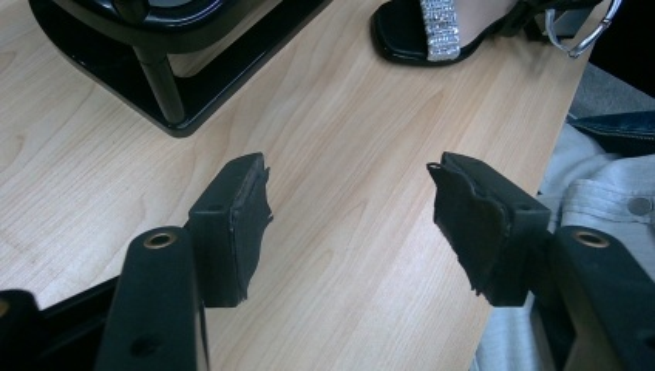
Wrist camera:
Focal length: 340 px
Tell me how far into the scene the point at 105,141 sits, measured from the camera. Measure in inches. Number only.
9.7
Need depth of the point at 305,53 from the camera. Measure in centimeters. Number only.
31.1
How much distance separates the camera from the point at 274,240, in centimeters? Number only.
24.1
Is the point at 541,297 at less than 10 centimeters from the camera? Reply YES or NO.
YES
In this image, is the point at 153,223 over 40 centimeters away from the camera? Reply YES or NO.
NO
